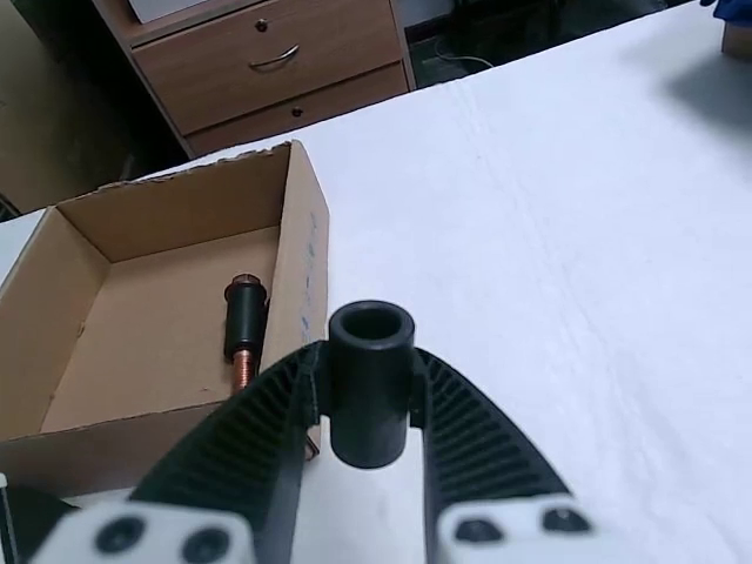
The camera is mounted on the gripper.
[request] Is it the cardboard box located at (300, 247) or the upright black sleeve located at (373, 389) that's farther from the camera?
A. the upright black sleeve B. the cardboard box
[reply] B. the cardboard box
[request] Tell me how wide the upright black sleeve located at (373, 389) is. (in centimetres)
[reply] 2.1 centimetres
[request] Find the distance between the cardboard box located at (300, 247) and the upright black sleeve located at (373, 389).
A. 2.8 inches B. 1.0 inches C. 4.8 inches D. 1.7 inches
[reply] C. 4.8 inches
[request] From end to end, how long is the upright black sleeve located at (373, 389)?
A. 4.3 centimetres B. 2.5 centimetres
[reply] A. 4.3 centimetres
